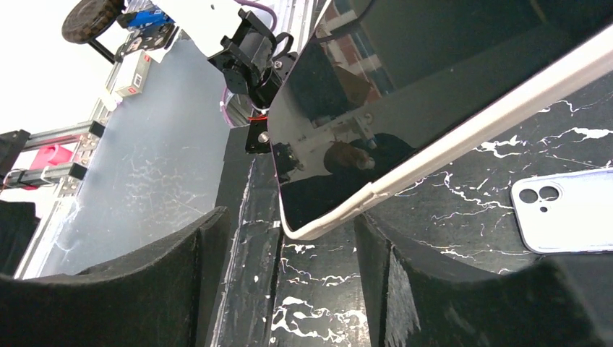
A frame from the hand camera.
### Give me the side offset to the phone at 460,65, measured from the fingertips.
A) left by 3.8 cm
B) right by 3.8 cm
B) right by 3.8 cm

